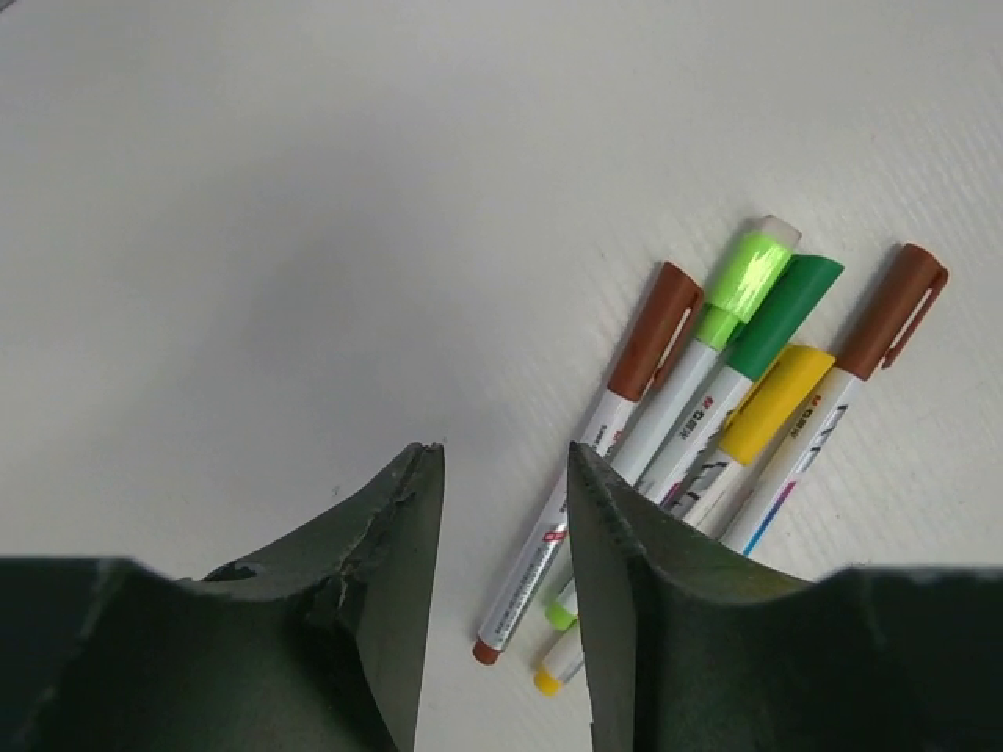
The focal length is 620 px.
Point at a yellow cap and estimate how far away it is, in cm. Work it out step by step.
Position in the image: (800, 368)
Edges: (729, 455), (815, 347)
Size in the image = √((815 − 729)² + (455 − 347)²) = 138 px
True size ≈ 4.1 cm
Distance = focal length × true size / size in the image = 620 × 4.1 / 138 = 18.4 cm
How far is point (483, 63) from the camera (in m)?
0.179
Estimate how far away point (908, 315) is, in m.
0.178
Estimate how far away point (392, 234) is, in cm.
18.8
